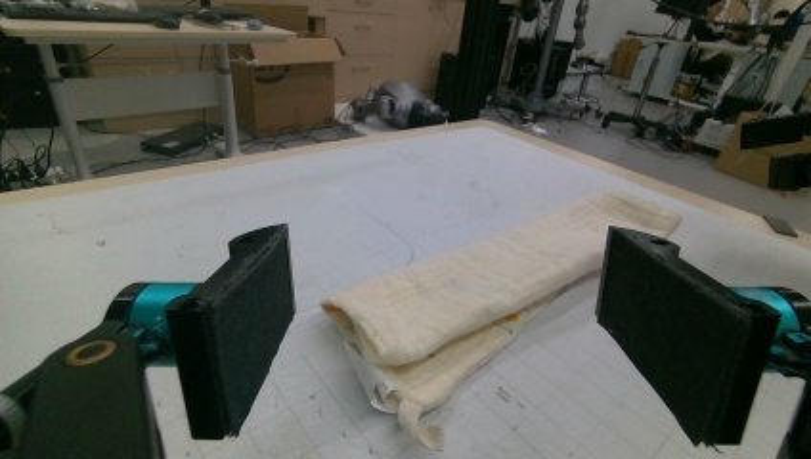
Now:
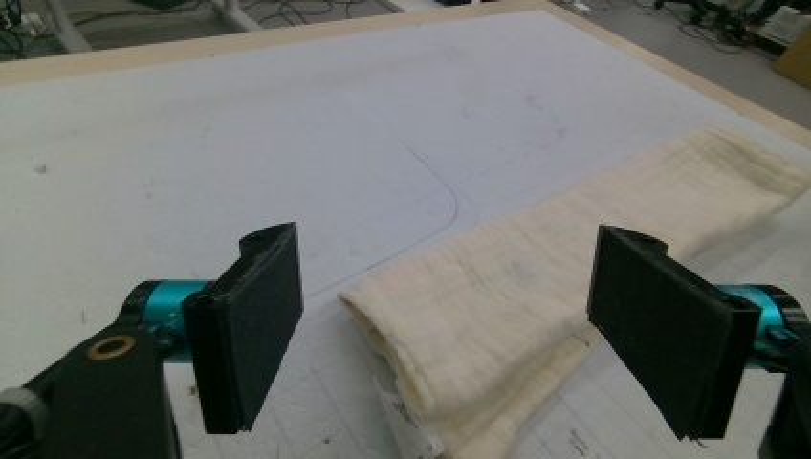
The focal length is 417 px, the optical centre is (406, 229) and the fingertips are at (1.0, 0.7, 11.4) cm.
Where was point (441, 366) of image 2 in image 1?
[393, 334]
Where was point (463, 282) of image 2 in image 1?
[413, 292]
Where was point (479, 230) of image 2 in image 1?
[425, 261]
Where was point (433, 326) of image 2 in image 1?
[389, 315]
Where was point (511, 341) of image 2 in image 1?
[445, 321]
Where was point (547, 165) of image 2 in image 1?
[485, 225]
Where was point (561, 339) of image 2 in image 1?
[485, 323]
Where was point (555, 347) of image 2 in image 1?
[484, 332]
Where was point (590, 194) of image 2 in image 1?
[512, 236]
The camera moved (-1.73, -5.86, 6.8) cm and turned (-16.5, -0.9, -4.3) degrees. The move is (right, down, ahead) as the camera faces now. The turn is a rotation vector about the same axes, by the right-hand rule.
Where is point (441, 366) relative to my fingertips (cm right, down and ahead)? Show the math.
Same point in image 1: (393, 334)
Lens distortion: small
Without the rotation = (393, 334) rotated by (16.5, 0.9, 4.3) degrees = (397, 211)
Parallax in y = 211 - 366 = -155 px
Pixels from centre = 211 - 229 = -18 px
Depth = (focal length * move down - pixels from centre * move ahead) / parallax = (417 * (-5.86) - (-18) * 6.8) / (-155) = (-2443.62 - (-122.4)) / (-155) = -2321.22 / (-155) = 15.0 cm
Right of the camera = (x - centre x) * depth / focal length = (441 - 406) * 15.0 / 417 = 1.3 cm
Down from the camera = (y - centre y) * depth / focal length = (366 - 229) * 15.0 / 417 = 4.9 cm
From the fingertips = (right, down, depth) - fingertips = (1.3, 4.9, 15.0) - (1.0, 0.7, 11.4) = (0.3, 4.2, 3.6) cm
Would the fingertips close on that exact spot? no
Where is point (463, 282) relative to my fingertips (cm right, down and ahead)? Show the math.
Same point in image 1: (413, 292)
Lens distortion: small
Without the rotation = (413, 292) rotated by (16.5, 0.9, 4.3) degrees = (419, 172)
Parallax in y = 172 - 282 = -110 px
Pixels from centre = 172 - 229 = -57 px
Depth = (focal length * move down - pixels from centre * move ahead) / parallax = (417 * (-5.86) - (-57) * 6.8) / (-110) = (-2443.62 - (-387.6)) / (-110) = -2056.02 / (-110) = 18.7 cm
Right of the camera = (x - centre x) * depth / focal length = (463 - 406) * 18.7 / 417 = 2.6 cm
Down from the camera = (y - centre y) * depth / focal length = (282 - 229) * 18.7 / 417 = 2.4 cm
From the fingertips = (right, down, depth) - fingertips = (2.6, 2.4, 18.7) - (1.0, 0.7, 11.4) = (1.6, 1.7, 7.3) cm
Would the fingertips close on that exact spot? no
